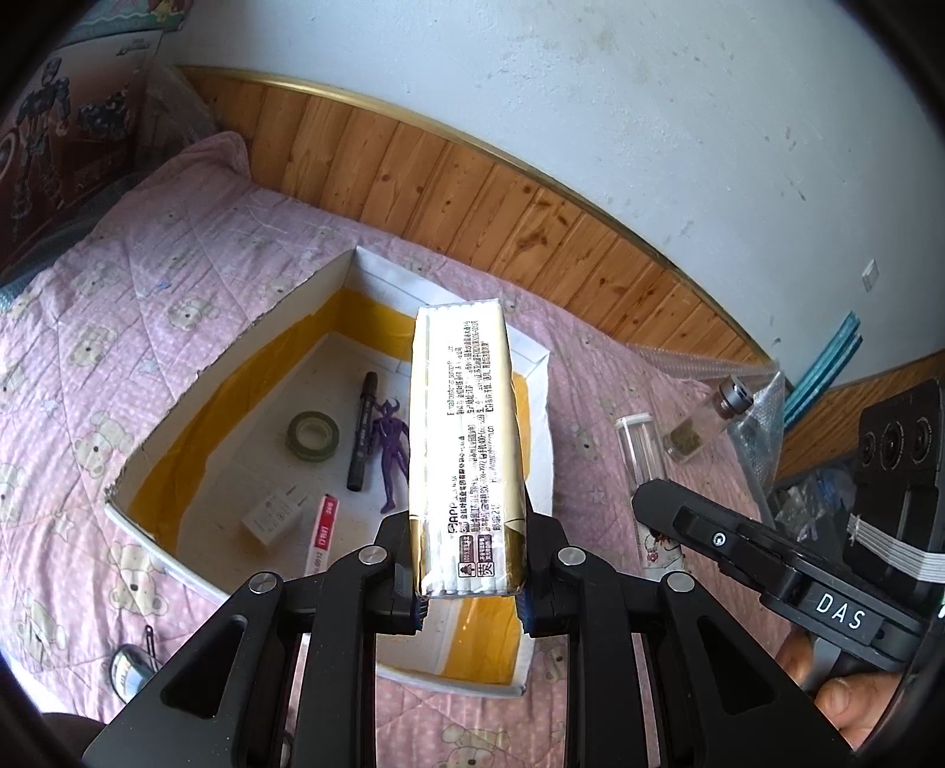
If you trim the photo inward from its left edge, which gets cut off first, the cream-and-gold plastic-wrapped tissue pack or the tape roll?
the tape roll

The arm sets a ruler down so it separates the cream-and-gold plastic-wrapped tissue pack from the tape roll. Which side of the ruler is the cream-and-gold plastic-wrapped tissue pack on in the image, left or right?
right

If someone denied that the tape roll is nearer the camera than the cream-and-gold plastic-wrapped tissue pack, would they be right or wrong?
right

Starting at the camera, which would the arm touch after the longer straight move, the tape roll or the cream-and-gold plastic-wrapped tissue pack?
the tape roll

